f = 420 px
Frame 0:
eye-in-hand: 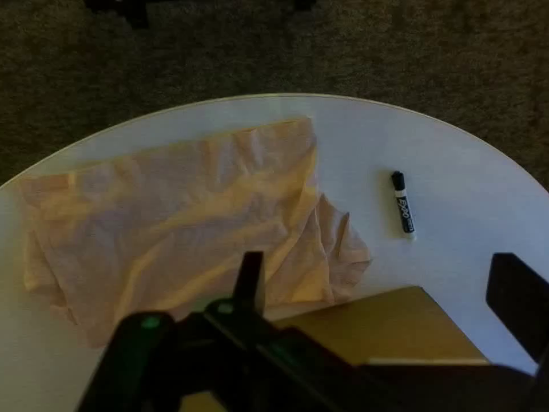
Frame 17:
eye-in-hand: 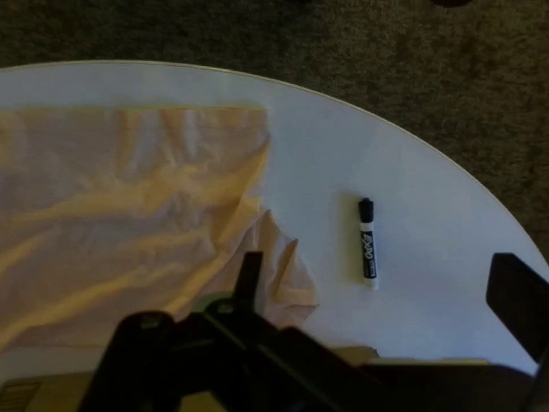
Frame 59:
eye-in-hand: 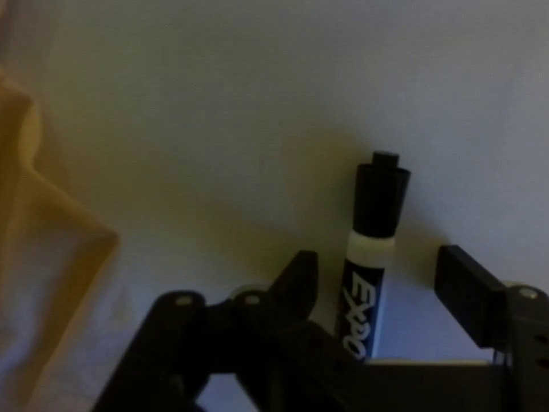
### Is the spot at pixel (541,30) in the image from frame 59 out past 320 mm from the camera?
No

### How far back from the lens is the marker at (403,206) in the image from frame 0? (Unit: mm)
Approximately 643 mm.

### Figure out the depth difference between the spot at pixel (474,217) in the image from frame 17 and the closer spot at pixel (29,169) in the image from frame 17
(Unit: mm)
The spot at pixel (474,217) in the image from frame 17 is 74 mm farther back.

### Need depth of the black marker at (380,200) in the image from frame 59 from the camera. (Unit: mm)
The black marker at (380,200) in the image from frame 59 sits about 137 mm away.

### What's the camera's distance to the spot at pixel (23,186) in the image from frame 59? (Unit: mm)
140 mm or so.

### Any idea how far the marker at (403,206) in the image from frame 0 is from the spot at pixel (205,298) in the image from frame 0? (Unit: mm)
My estimate is 340 mm.

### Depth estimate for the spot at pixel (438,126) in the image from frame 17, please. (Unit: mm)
1234 mm or so.

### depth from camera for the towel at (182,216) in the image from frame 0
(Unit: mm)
Estimated at 608 mm.

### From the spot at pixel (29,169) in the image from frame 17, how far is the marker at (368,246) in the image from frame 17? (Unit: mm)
About 386 mm apart.

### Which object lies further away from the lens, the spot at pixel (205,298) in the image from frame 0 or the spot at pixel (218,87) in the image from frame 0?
My answer is the spot at pixel (218,87) in the image from frame 0.

